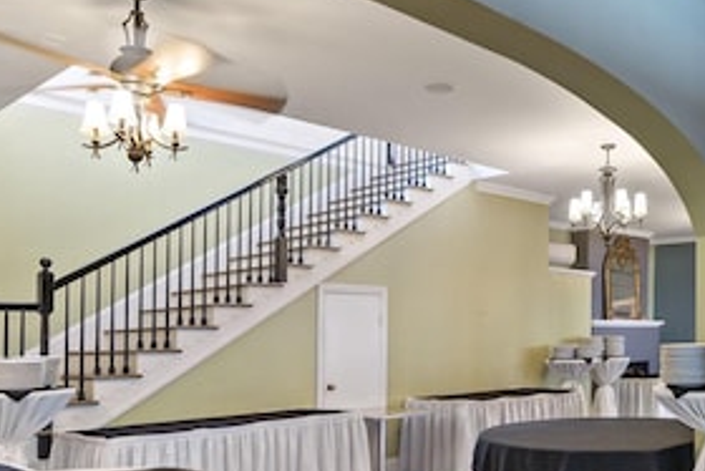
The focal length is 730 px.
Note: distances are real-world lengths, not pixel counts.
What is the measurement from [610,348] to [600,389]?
54 centimetres

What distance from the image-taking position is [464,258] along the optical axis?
8446 mm

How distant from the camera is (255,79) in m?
4.30

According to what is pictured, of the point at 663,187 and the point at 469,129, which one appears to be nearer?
the point at 469,129

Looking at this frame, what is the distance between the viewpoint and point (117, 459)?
4.88 metres

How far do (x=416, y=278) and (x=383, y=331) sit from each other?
73cm

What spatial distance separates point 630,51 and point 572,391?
5.79 meters

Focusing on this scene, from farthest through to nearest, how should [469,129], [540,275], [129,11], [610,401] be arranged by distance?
[540,275] > [610,401] > [469,129] > [129,11]

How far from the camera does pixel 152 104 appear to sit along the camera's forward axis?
4.73m

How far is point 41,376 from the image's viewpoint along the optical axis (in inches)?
147

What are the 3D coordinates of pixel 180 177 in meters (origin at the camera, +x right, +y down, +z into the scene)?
(-1.61, -0.54, 7.87)

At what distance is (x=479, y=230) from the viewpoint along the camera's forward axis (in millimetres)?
8608

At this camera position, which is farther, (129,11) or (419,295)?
(419,295)

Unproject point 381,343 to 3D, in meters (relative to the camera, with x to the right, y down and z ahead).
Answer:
(0.34, 1.14, 7.67)

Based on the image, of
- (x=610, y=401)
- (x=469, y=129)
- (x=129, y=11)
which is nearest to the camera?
(x=129, y=11)

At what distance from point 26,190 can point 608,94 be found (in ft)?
18.0

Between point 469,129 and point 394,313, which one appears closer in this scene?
point 469,129

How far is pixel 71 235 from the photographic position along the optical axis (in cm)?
730

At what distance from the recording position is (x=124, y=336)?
23.4ft

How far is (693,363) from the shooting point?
10.4 feet

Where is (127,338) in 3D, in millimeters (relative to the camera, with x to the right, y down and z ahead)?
(-1892, 935, 6920)

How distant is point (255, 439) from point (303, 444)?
0.43 metres

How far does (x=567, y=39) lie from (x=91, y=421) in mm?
4496
